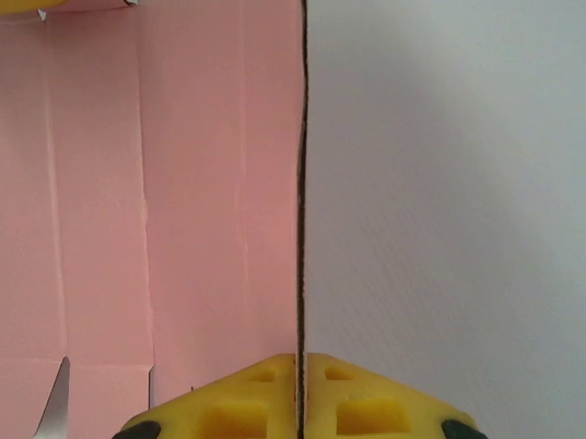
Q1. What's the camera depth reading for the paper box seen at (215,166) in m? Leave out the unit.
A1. 0.171

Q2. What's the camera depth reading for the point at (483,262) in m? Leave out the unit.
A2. 0.254

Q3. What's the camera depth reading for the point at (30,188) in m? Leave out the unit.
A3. 0.178

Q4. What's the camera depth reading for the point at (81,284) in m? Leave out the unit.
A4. 0.181

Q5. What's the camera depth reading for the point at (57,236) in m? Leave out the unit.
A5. 0.180

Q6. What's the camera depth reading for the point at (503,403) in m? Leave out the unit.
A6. 0.228

